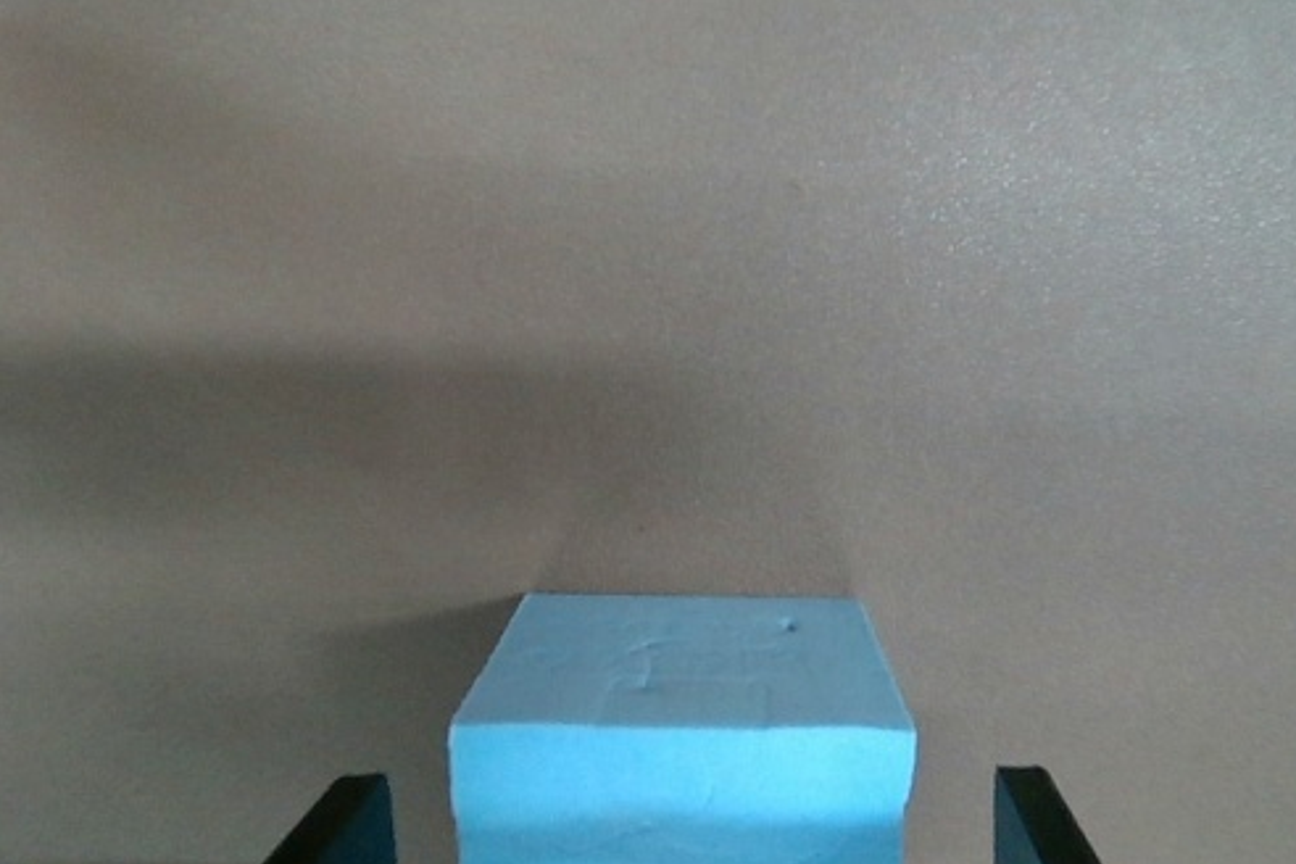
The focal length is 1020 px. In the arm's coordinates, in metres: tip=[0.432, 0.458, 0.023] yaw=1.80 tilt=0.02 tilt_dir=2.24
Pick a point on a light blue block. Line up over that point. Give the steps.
Light blue block: at (686, 836)
Where the gripper would land: (695, 788)
Offset right in the image ≈ 0.001 m
Offset up in the image ≈ 0.012 m (measured in the arm's xy plane; from this camera angle, the point appears below the landing spot)
Image right, in the arm's axes = (cos(yaw), sin(yaw)) = (cos(1.80), sin(1.80)) = (-0.227, 0.974)
Image up, in the arm's axes = (-sin(yaw), cos(yaw)) = (-0.974, -0.227)
Move = offset right × image right + offset up × image up = 0.001 × (-0.227, 0.974) + 0.012 × (-0.974, -0.227) = (-0.012, -0.002) m
Target = tip + move = (0.432, 0.458) + (-0.012, -0.002) = (0.420, 0.456) m
Length of the move = √((-0.012)² + (-0.002)²) = 0.012 m
Lined up to begin with (within 0.02 m)? 0.012 < 0.02, so yes
